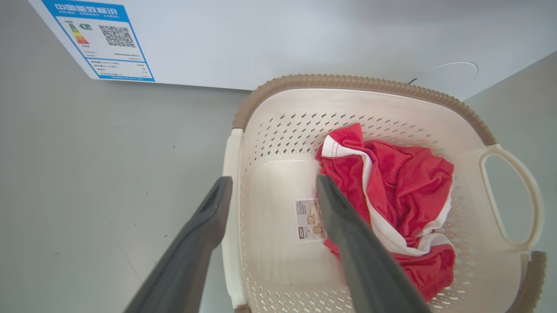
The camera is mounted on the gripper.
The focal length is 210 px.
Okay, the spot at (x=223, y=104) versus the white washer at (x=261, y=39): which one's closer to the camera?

The white washer at (x=261, y=39)

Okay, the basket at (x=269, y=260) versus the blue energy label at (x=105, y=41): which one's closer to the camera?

The blue energy label

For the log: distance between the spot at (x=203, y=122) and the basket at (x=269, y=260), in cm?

Around 20.3cm

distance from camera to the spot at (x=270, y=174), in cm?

Around 29.4cm

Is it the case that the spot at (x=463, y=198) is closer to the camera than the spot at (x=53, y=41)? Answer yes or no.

Yes

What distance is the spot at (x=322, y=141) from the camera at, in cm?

Around 28.5cm

